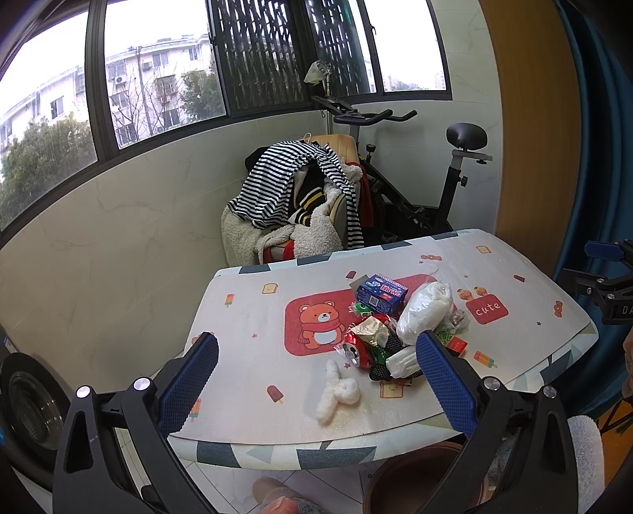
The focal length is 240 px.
1. Range to pixel (401, 305) in inches? Use a full sentence.
From where the picture was taken, pixel (401, 305) is about 20.0 in away.
2. Give a pixel on a white plastic bag, and its distance along the optical axis in inches.
(425, 310), 13.0 in
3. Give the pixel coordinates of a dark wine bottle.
I'd need a view that shows the dark wine bottle, and this one doesn't.
4. Find a white tissue wad. Give the pixel, then the depth in inches.
(336, 395), 14.1 in
5. Where in the image can you see an exercise bike?
(449, 193)
6. How far away does the crushed red can at pixel (356, 348) sit from the point where this was shot in inches? Use a full sentence.
By my estimate, the crushed red can at pixel (356, 348) is 15.1 in from the camera.
7. Is it the case that pixel (483, 359) is closer to the camera than pixel (395, 176)?
yes
